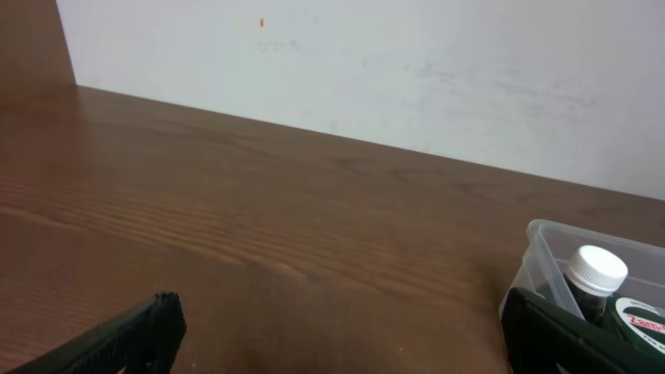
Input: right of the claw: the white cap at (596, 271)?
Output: yes
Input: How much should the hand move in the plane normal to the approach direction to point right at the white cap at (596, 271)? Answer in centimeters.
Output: right: 17.2 cm; down: 7.4 cm
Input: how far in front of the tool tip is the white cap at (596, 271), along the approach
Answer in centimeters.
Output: around 10.2 cm
